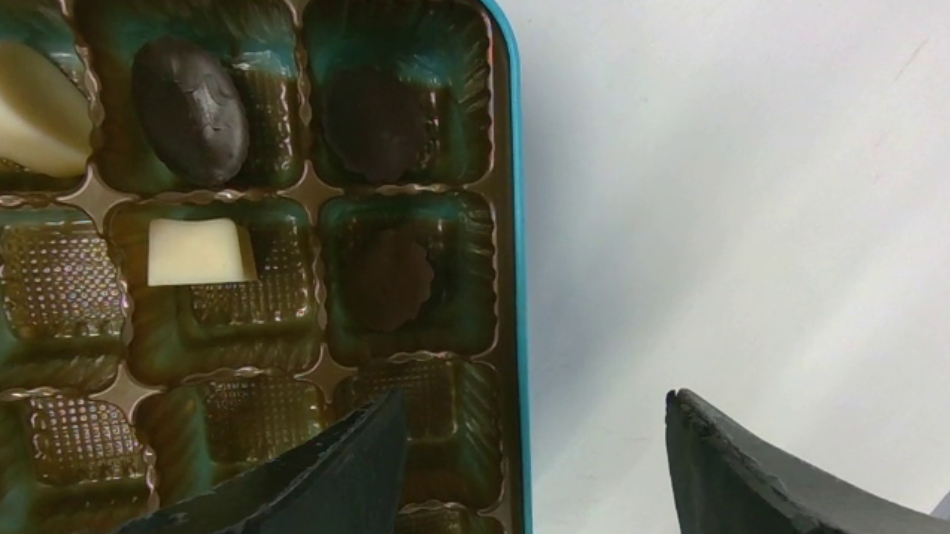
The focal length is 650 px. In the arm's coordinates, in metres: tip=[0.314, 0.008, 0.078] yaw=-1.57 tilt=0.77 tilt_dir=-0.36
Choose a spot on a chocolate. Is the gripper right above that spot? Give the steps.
Chocolate: at (187, 99)
Going straight down, the gripper lands at: (516, 385)
Error right in the image ≈ -0.072 m
Error up in the image ≈ 0.068 m
Image right, in the arm's axes = (cos(yaw), sin(yaw)) = (cos(-1.57), sin(-1.57)) = (0.001, -1.000)
Image up, in the arm's axes = (-sin(yaw), cos(yaw)) = (1.000, 0.001)
Move = error right * image right + error up * image up = -0.072 * (0.001, -1.000) + 0.068 * (1.000, 0.001) = (0.068, 0.072) m
Target = tip + move = (0.314, 0.008) + (0.068, 0.072) = (0.382, 0.080) m
Length of the move = sqrt(0.068^2 + 0.072^2) = 0.099 m
Lined up (within 0.02 m)? 0.099 >= 0.02, so no
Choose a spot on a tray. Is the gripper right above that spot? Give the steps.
Tray: at (111, 390)
Going straight down, the gripper lands at: (516, 385)
Error right in the image ≈ -0.095 m
Error up in the image ≈ 0.001 m
Image right, in the arm's axes = (cos(yaw), sin(yaw)) = (cos(-1.57), sin(-1.57)) = (0.001, -1.000)
Image up, in the arm's axes = (-sin(yaw), cos(yaw)) = (1.000, 0.001)
Move = error right * image right + error up * image up = -0.095 * (0.001, -1.000) + 0.001 * (1.000, 0.001) = (0.001, 0.095) m
Target = tip + move = (0.314, 0.008) + (0.001, 0.095) = (0.315, 0.103) m
Length of the move = sqrt(0.001^2 + 0.095^2) = 0.095 m
Lined up (within 0.02 m)? 0.095 >= 0.02, so no
